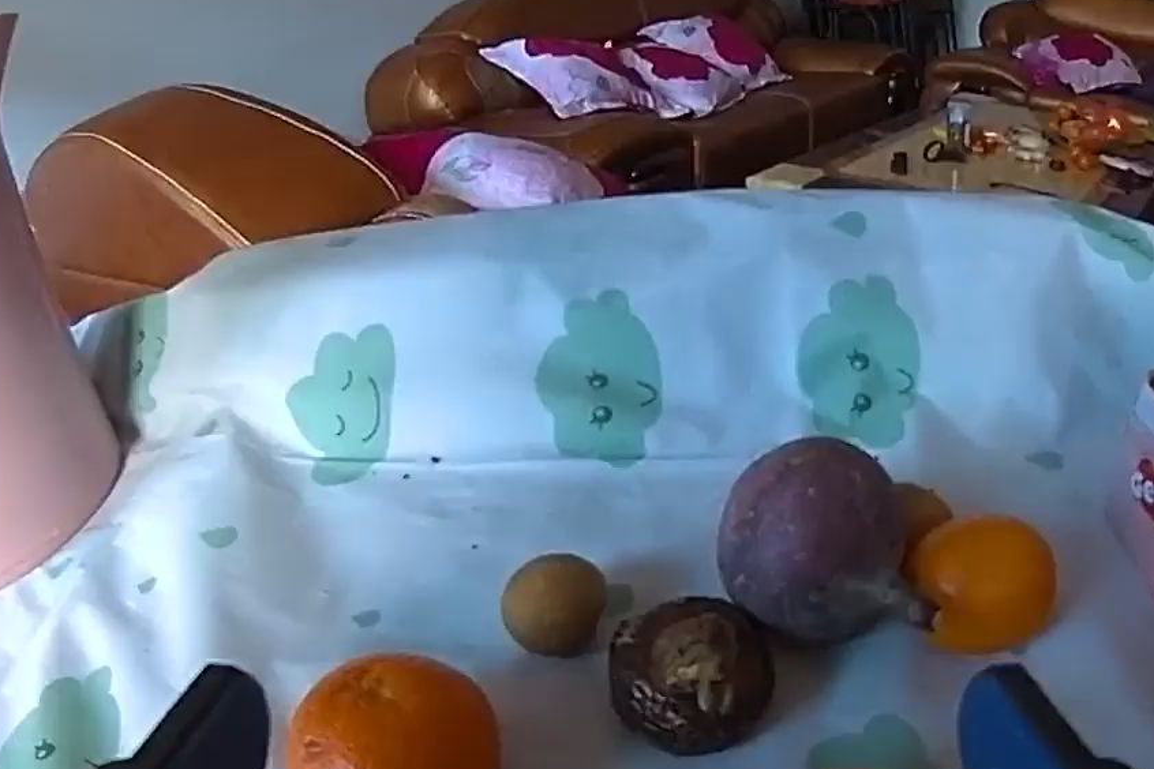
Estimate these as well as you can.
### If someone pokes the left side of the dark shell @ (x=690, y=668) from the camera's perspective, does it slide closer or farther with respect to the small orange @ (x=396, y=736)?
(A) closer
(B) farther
(B) farther

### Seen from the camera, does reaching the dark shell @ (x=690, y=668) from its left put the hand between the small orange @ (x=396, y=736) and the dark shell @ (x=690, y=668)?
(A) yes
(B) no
(A) yes

